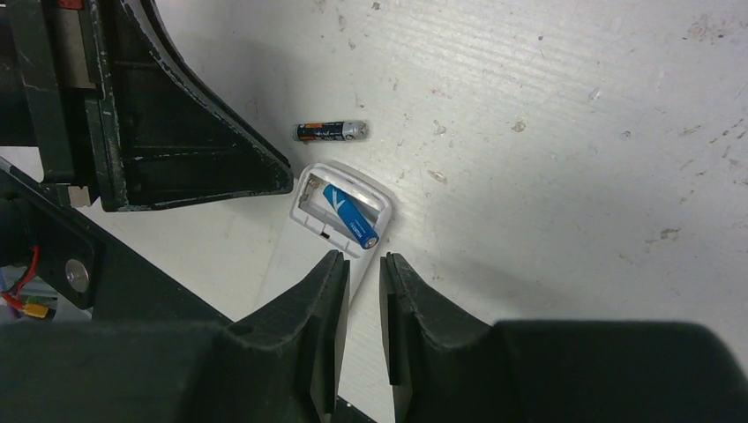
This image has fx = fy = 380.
Horizontally in the image, which side of the dark battery near column 331, row 131 is the gripper on?
(a) left (b) right
(b) right
The location of the blue battery near column 364, row 233: how do I move the dark battery near column 331, row 131 there, using the camera's left/right, up/down and forward/back?
(a) 1.8 centimeters right; 5.4 centimeters down; 1.1 centimeters back (b) 1.8 centimeters right; 5.4 centimeters up; 1.1 centimeters back
(a) 1.8 centimeters right; 5.4 centimeters down; 1.1 centimeters back
